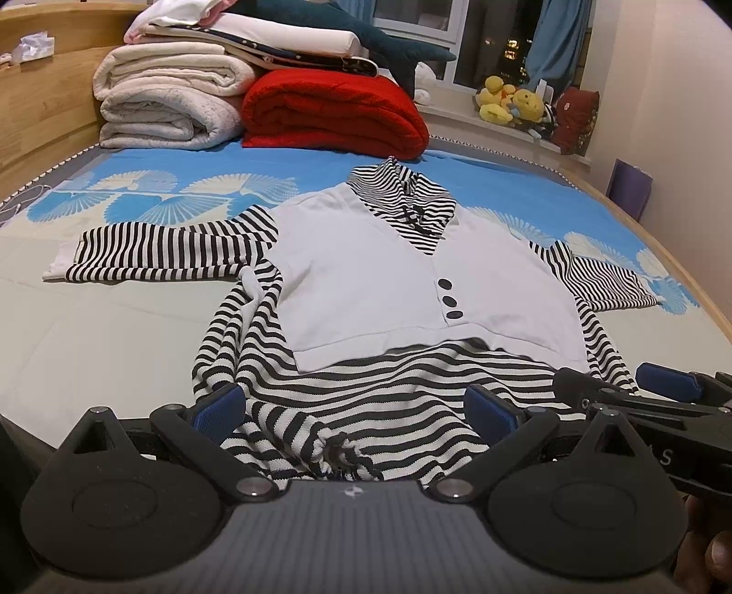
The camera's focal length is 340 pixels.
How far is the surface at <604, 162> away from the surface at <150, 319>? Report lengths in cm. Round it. 186cm or so.
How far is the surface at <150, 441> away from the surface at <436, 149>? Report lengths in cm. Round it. 128cm or so.
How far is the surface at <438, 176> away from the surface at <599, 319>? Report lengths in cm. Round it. 61cm or so.
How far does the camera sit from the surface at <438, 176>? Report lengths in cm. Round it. About 88cm.
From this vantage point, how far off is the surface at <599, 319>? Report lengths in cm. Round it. 43cm or so.
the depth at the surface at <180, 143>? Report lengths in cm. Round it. The depth is 85cm.
